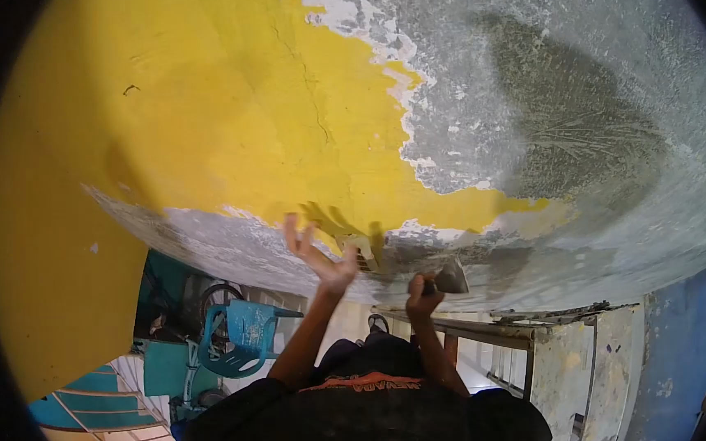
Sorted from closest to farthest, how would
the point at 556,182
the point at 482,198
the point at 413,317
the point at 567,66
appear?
1. the point at 567,66
2. the point at 556,182
3. the point at 482,198
4. the point at 413,317

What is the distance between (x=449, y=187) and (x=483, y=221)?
0.110m

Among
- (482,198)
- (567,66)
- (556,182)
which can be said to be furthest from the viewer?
(482,198)

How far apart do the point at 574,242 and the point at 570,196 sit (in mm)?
217

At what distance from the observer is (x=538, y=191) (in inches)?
9.45

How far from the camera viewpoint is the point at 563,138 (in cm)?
15.8

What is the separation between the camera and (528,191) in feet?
0.804

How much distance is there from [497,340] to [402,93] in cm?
38.3

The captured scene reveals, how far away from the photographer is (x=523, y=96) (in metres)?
0.138

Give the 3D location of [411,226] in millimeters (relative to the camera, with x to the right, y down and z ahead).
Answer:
(90, 9, 384)

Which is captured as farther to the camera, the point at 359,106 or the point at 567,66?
the point at 359,106

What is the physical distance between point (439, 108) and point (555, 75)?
0.317 ft

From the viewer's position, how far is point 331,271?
1.186 feet

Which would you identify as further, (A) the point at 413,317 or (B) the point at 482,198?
(A) the point at 413,317

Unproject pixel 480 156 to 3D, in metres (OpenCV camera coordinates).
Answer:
(0.119, -0.062, 0.212)

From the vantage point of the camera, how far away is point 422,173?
0.839 ft

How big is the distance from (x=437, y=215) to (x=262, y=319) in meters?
1.583

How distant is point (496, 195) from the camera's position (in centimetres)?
26.8

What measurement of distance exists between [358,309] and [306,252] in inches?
65.19

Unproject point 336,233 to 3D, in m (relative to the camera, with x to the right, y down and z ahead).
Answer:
(-0.028, 0.023, 0.447)

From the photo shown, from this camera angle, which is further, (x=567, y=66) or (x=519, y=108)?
(x=519, y=108)

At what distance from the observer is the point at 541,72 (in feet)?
0.373

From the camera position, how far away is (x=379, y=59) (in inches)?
5.58
